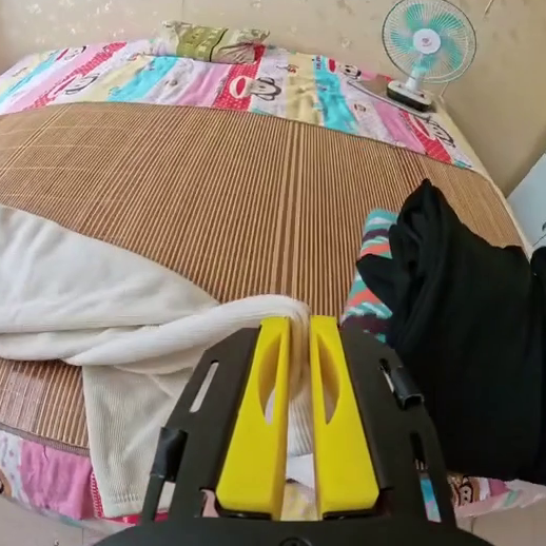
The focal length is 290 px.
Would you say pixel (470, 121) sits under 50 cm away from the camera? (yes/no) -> no
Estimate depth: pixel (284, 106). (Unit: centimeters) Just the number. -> 85.7
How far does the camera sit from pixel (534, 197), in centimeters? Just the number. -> 134.7
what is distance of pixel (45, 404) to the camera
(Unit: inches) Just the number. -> 10.9
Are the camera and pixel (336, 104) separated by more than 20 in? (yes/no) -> yes
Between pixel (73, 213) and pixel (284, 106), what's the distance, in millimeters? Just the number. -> 670
